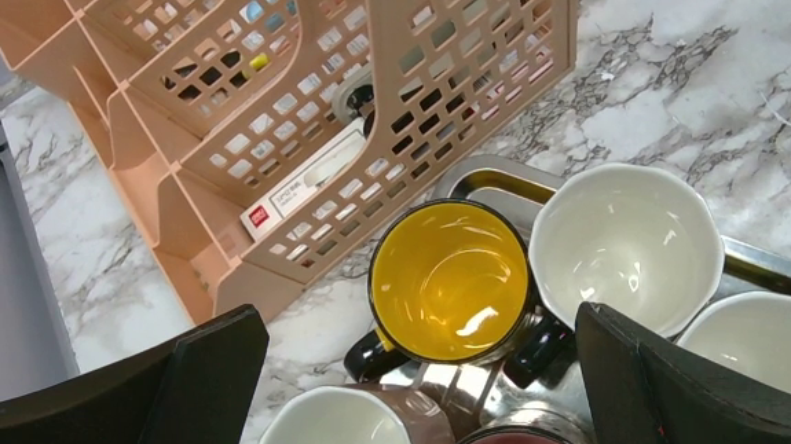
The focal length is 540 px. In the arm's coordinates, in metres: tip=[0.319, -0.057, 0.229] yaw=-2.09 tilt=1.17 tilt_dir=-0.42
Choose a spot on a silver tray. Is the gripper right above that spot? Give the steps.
Silver tray: at (475, 396)
Spot straight below the gripper: (485, 357)
Gap right in the picture: about -0.019 m
Gap up in the picture: about -0.017 m
Picture right, in the arm's axes = (cos(yaw), sin(yaw)) = (cos(-2.09), sin(-2.09)) = (-0.496, -0.868)
Picture up, in the arm's axes = (-sin(yaw), cos(yaw)) = (0.868, -0.496)
Move = gap right * picture right + gap up * picture up = -0.019 * (-0.496, -0.868) + (-0.017) * (0.868, -0.496) = (-0.005, 0.025) m
Target = tip + move = (0.319, -0.057) + (-0.005, 0.025) = (0.314, -0.032) m
Distance to move = sqrt((-0.005)^2 + 0.025^2) = 0.025 m
Lined up (within 0.02 m)? 0.025 >= 0.02, so no
